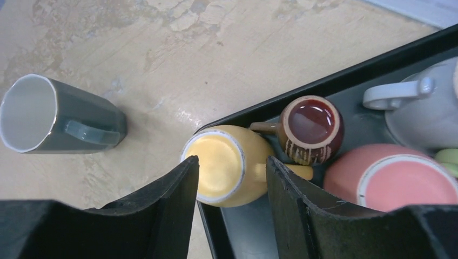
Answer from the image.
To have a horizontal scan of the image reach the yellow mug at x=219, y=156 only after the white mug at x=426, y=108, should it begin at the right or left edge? right
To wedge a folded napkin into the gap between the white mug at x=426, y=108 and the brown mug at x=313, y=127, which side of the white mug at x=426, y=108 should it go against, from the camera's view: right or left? left
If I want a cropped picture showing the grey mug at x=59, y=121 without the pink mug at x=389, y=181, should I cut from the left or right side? right
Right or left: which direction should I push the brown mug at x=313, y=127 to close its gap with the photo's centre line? left
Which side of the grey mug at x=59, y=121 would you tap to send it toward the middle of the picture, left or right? left
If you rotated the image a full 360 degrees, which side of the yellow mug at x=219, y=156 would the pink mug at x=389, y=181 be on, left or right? right
